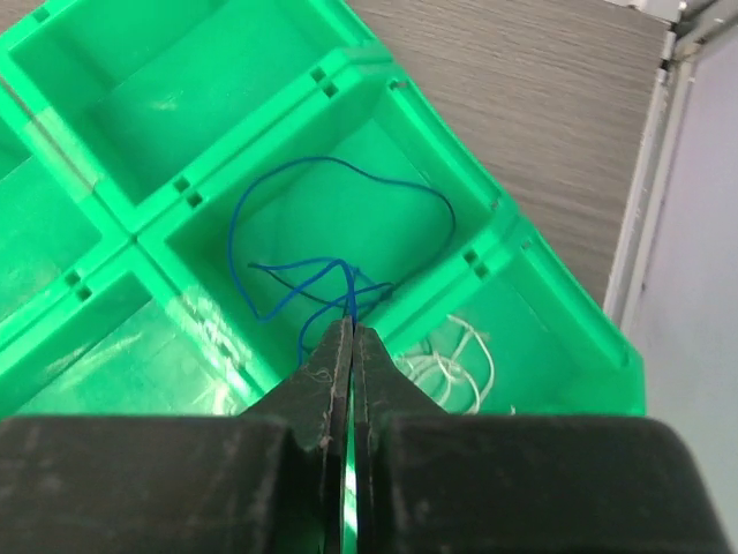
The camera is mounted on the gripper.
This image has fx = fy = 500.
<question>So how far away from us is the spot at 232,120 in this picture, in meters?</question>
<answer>0.325 meters</answer>
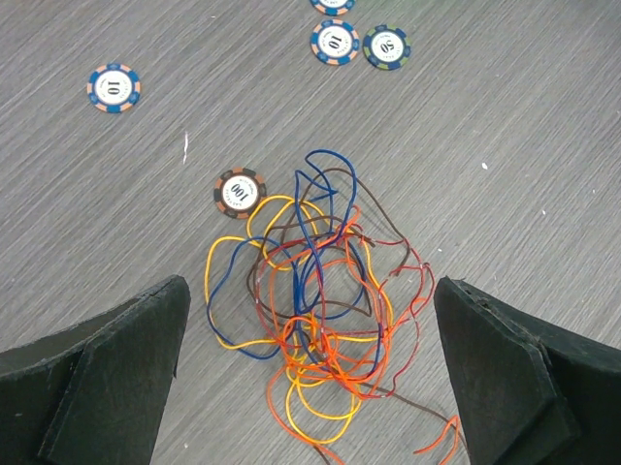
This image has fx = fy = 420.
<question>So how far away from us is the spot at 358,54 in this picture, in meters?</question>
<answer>0.348 meters</answer>
